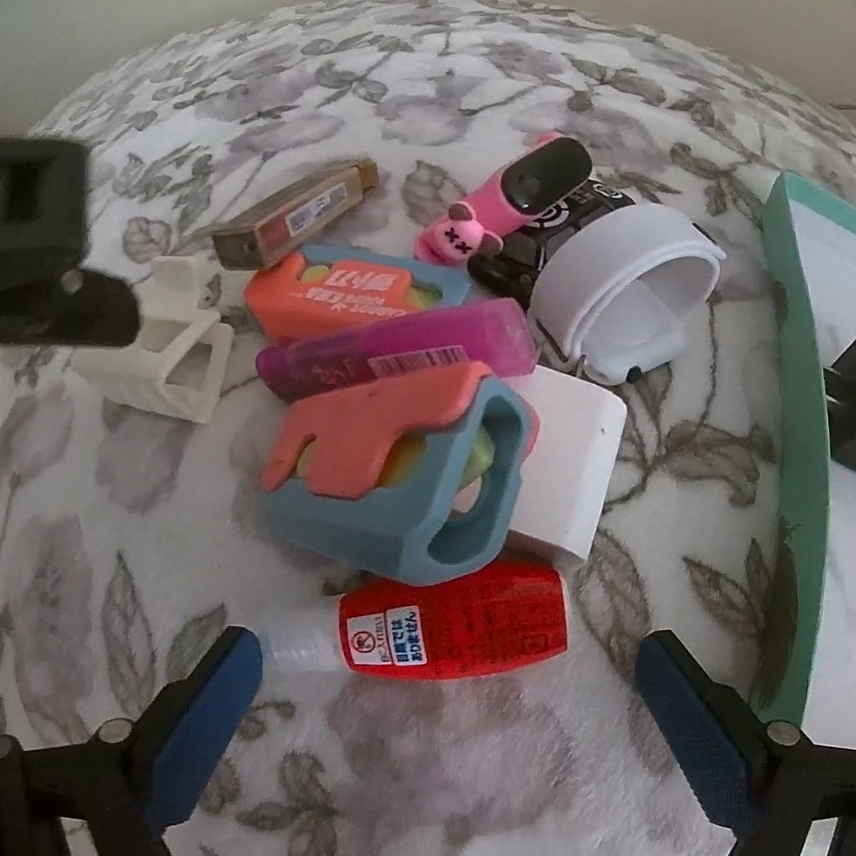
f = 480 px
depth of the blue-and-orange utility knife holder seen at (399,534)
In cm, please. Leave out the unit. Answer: 7.9
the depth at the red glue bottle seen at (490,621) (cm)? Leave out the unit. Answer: 10.1
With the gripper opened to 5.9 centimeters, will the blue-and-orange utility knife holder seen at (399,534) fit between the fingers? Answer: yep
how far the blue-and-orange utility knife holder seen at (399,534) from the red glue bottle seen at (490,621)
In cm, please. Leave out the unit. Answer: 3.5
